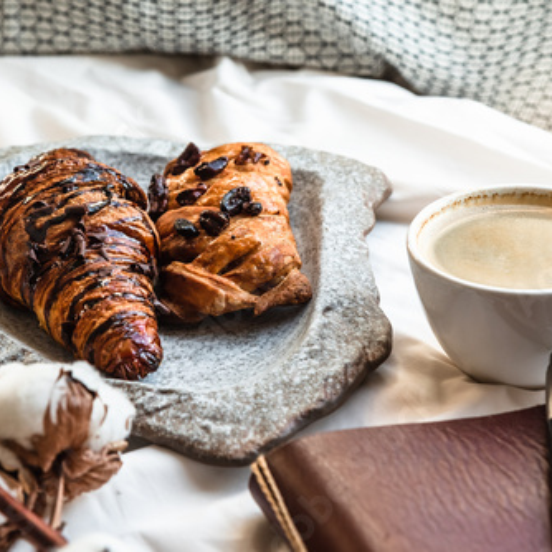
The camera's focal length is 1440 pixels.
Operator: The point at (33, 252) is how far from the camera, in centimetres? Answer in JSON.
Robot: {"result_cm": 68}
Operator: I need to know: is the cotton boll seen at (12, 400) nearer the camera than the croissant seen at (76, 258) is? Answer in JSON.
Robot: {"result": true}
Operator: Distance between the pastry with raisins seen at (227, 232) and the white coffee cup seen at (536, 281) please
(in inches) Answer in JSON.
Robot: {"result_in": 6}
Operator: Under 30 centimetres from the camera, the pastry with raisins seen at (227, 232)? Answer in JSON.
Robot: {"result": false}
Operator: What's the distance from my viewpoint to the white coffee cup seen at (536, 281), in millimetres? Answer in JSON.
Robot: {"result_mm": 625}
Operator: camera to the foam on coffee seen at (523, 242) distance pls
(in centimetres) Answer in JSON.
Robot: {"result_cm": 65}
